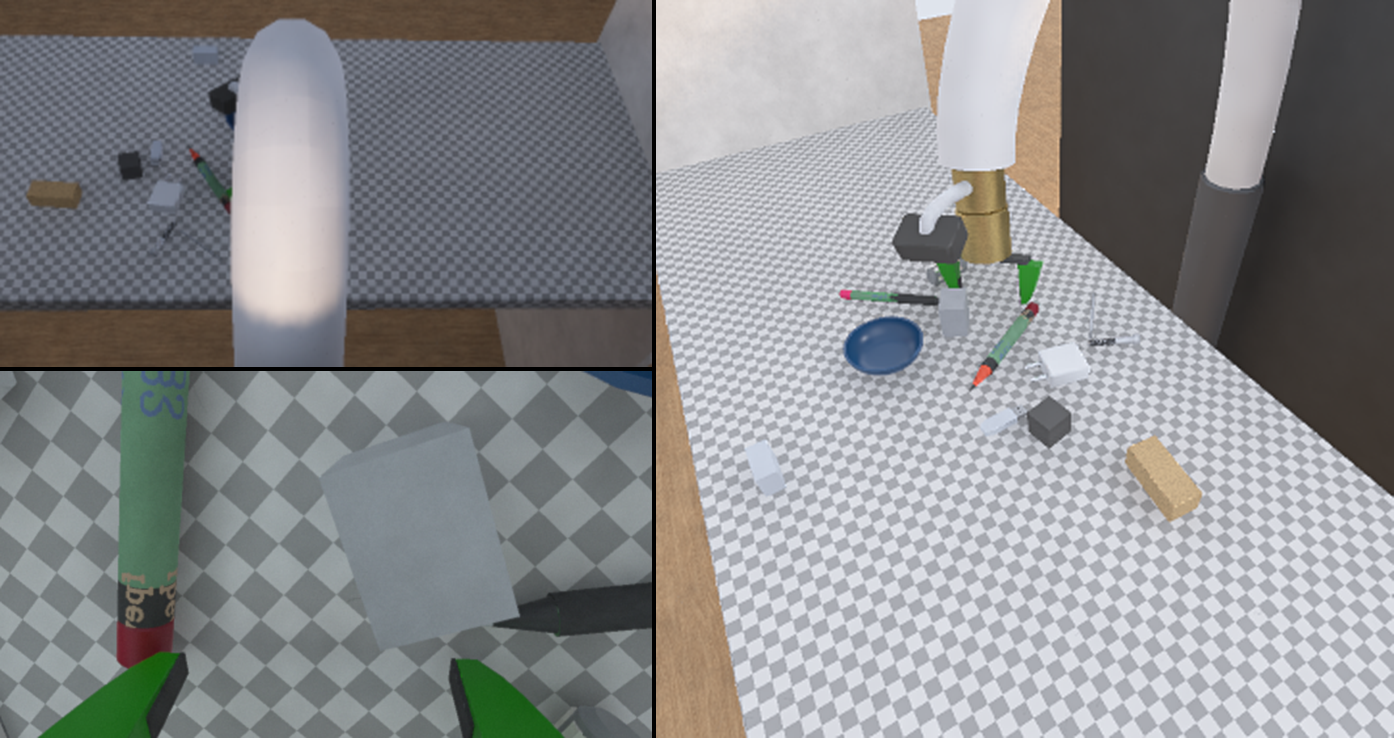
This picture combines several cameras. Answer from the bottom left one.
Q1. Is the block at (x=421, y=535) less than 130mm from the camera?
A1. yes

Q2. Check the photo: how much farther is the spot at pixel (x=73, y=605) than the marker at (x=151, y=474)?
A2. By about 33mm.

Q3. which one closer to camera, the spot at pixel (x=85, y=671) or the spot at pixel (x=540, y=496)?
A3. Pretty sure it's the spot at pixel (x=540, y=496).

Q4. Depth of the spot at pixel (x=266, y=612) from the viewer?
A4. It's about 135mm away.

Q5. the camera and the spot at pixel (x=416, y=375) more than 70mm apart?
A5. yes

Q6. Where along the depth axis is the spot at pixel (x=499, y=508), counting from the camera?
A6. Somewhere near 115mm.

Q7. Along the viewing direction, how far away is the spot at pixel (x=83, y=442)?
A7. 127mm or so.

